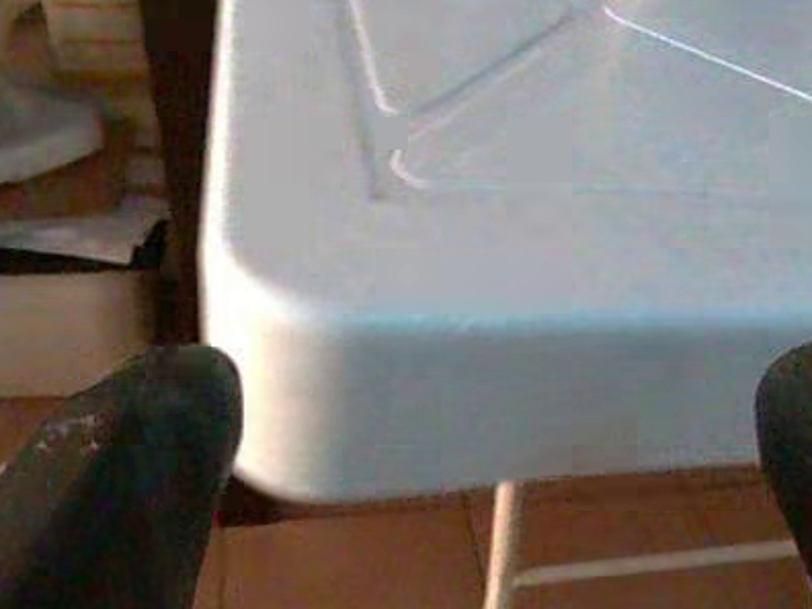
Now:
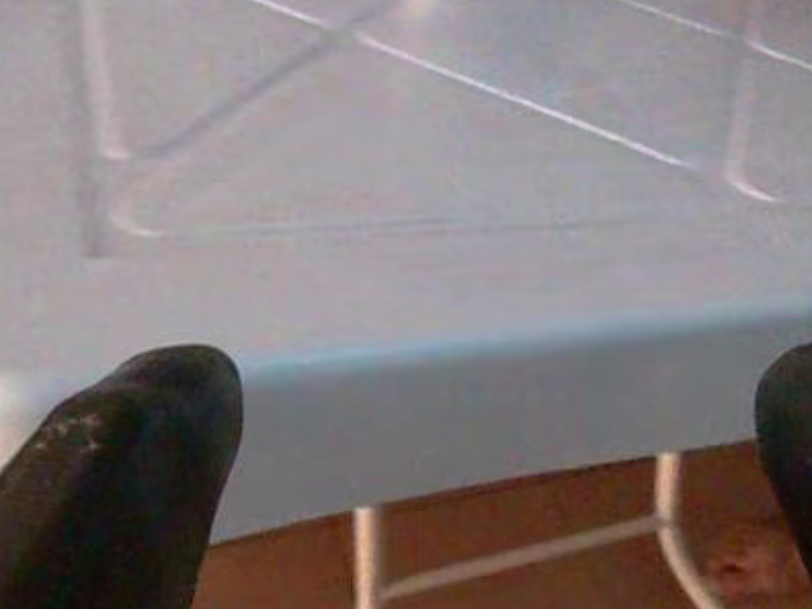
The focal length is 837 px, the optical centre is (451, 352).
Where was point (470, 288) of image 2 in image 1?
[738, 260]
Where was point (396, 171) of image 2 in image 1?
[652, 142]
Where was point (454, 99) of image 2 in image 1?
[703, 76]
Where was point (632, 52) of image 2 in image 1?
out of view
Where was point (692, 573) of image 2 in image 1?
out of view
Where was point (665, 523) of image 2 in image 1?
out of view
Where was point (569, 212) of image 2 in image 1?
out of view
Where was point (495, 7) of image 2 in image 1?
out of view
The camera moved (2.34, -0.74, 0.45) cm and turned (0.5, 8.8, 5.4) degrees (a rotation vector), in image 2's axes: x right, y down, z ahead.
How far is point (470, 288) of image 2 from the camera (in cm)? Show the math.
Match in image 1: (738, 260)
Lens distortion: small
Without the rotation = (738, 260) rotated by (-0.5, -8.8, -5.4) degrees = (591, 251)
Disparity in x = 591 - 470 = 121 px
Pixels from centre = 591 - 451 = 140 px
Depth = (focal length * move right - pixels from centre * move ahead) / disparity = (837 * 2.34 - 140 * 0.45) / 121 = (1958.58 - 63) / 121 = 1895.58 / 121 = 15.7 cm
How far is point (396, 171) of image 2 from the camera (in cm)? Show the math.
Match in image 1: (652, 142)
Lens distortion: small
Without the rotation = (652, 142) rotated by (-0.5, -8.8, -5.4) degrees = (500, 143)
Disparity in x = 500 - 396 = 104 px
Pixels from centre = 500 - 451 = 49 px
Depth = (focal length * move right - pixels from centre * move ahead) / disparity = (837 * 2.34 - 49 * 0.45) / 104 = (1958.58 - 22.05) / 104 = 1936.53 / 104 = 18.6 cm
